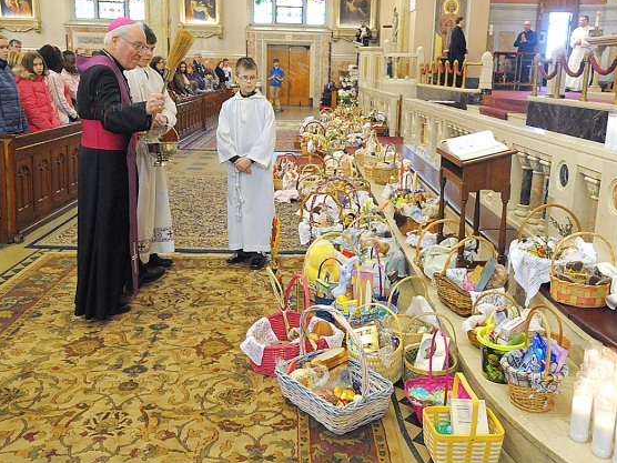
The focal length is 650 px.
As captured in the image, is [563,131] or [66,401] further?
[563,131]

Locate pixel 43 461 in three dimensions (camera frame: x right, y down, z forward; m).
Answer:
(-1.14, 0.99, 2.80)

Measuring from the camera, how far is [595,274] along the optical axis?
3.42m

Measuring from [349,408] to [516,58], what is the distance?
14271 mm

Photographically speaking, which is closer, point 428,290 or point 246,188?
point 428,290

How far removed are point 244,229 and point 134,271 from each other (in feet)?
3.75

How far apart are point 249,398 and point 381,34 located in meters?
22.3

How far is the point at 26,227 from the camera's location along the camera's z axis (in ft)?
21.1

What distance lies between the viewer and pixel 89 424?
10.1 feet

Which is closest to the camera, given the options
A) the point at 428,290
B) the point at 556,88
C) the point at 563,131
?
the point at 428,290

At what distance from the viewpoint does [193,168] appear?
1076 centimetres

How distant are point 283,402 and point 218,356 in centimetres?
68

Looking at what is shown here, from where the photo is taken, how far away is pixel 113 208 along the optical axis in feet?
14.0

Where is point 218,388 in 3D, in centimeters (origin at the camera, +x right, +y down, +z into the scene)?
(-49, 84, 349)

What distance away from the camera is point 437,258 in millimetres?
4360

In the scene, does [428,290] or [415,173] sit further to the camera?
[415,173]

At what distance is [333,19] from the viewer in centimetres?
2598

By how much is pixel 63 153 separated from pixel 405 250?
4.29 m

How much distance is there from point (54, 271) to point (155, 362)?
2.06 meters

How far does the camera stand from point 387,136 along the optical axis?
12295 millimetres

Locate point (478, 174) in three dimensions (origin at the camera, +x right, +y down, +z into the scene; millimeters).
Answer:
(1052, -350, 4034)

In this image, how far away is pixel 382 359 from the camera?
3.37 meters

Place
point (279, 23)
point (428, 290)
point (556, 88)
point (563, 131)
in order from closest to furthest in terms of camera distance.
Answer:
1. point (428, 290)
2. point (563, 131)
3. point (556, 88)
4. point (279, 23)
